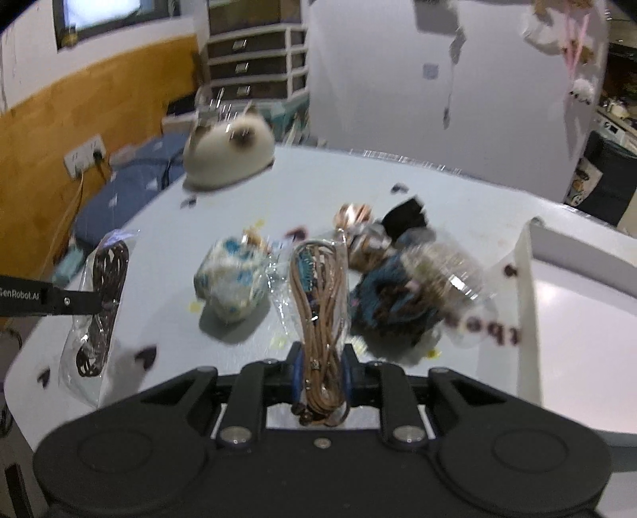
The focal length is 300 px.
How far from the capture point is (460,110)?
913 mm

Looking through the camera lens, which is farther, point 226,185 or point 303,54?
point 303,54

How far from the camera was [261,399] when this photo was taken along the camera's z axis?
7.1 centimetres

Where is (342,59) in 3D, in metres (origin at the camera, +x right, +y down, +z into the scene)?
(0.071, -0.849, 0.926)

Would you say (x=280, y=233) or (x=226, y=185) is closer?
(x=280, y=233)

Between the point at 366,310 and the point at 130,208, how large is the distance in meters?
0.76

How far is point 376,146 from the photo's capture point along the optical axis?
45.69 inches

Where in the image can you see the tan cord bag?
[319, 295]

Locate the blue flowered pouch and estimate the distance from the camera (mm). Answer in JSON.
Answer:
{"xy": [233, 283], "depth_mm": 274}

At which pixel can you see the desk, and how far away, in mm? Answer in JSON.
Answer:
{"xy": [478, 191], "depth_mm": 477}

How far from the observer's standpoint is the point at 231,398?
0.07 meters

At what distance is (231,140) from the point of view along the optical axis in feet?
1.49

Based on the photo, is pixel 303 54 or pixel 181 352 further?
pixel 303 54

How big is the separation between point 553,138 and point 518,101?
0.21 meters

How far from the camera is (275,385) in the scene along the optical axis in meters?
0.09

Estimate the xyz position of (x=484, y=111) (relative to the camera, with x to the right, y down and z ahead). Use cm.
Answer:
(60.4, -62.6, 87.2)

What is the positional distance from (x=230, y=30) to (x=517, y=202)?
1.09m

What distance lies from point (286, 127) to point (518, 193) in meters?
0.83

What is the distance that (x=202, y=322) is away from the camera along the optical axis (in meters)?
0.30

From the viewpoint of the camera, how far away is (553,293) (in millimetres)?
309
